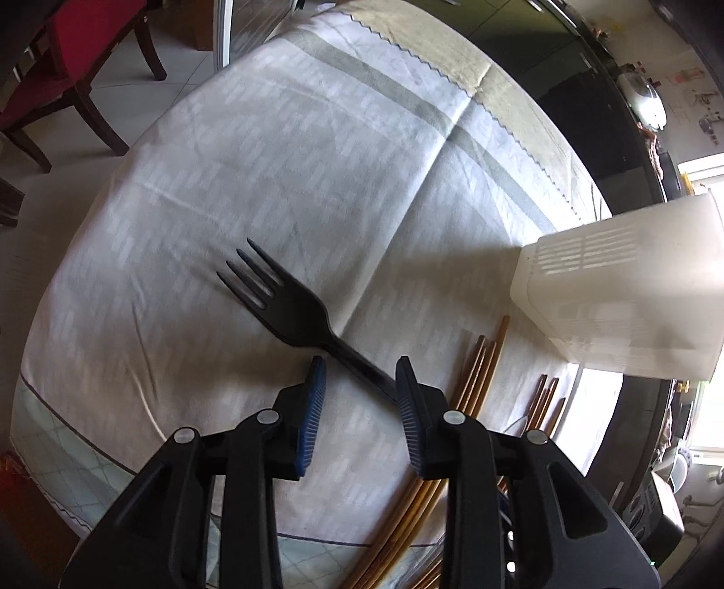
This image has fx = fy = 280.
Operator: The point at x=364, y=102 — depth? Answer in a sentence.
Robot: The depth of the point at x=364, y=102 is 14.3 centimeters.
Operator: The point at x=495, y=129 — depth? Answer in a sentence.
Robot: The depth of the point at x=495, y=129 is 18.6 centimeters.
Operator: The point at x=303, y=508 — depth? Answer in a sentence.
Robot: The depth of the point at x=303, y=508 is 11.9 centimeters.
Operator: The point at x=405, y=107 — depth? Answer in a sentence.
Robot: The depth of the point at x=405, y=107 is 15.4 centimeters.
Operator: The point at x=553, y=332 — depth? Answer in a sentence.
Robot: The depth of the point at x=553, y=332 is 17.4 centimeters.
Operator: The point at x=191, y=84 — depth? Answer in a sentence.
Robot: The depth of the point at x=191, y=84 is 10.7 centimeters.
